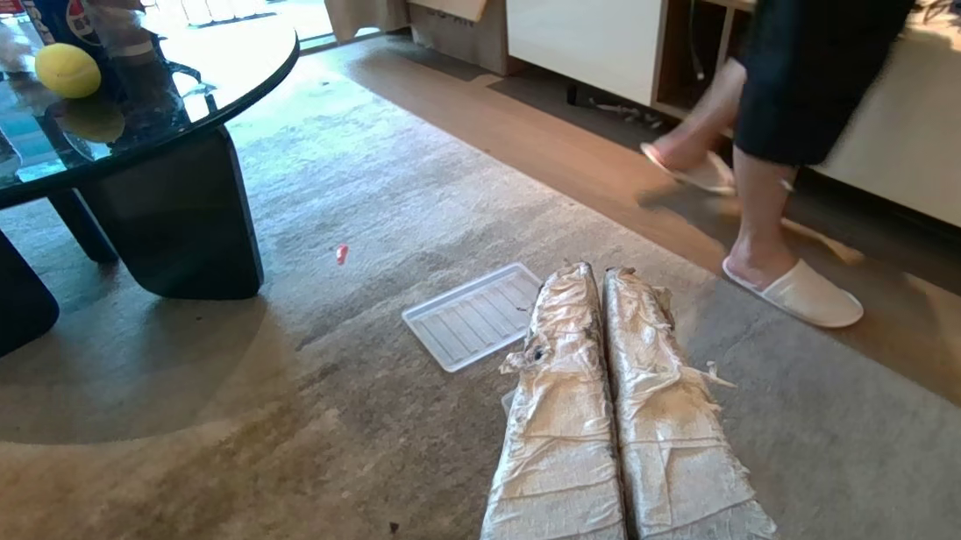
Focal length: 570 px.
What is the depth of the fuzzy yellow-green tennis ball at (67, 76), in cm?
73.1
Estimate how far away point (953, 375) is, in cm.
98.9
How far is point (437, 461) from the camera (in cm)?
84.7
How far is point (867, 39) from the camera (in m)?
0.80
